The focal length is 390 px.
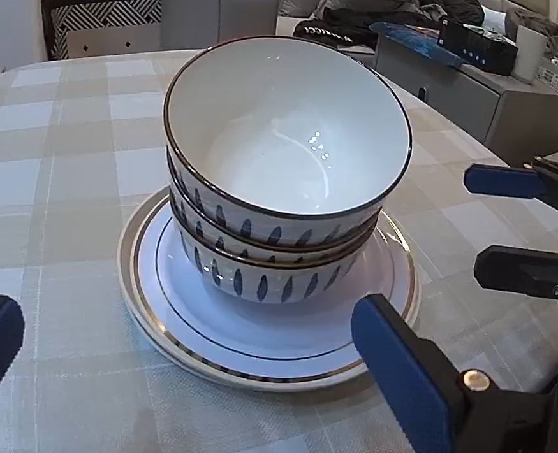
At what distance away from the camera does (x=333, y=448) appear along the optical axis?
0.607ft

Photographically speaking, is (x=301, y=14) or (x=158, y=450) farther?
(x=301, y=14)

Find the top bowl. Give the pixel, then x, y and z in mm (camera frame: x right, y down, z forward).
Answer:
(287, 143), at (5, -44, 204)

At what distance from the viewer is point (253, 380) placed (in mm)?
185

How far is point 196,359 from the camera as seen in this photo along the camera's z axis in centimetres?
19.0

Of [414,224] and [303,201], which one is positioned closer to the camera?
[303,201]

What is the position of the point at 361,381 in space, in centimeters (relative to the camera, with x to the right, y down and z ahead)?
(5.3, 9.3, 22.1)

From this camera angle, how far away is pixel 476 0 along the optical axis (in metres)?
1.393

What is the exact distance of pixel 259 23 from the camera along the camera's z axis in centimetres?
96.8

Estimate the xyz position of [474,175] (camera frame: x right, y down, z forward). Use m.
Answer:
(0.131, -0.029, 0.235)

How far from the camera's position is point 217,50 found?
0.181 meters

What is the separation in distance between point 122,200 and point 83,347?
5.60 inches

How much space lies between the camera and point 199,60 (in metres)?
0.175

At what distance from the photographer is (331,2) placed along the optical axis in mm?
1360

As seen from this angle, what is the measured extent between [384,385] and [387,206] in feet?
0.940

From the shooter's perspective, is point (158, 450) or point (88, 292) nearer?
point (158, 450)

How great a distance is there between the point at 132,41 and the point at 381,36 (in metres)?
1.120

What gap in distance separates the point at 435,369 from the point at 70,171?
338mm
